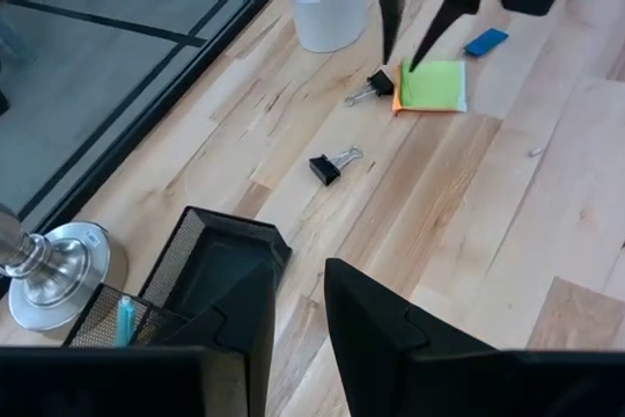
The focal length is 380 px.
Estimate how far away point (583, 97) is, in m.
0.37
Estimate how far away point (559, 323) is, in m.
0.28
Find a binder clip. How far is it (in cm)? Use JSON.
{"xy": [332, 165], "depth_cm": 40.8}
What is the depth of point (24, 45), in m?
2.91
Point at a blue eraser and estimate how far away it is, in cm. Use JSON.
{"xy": [487, 42], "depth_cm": 44.0}
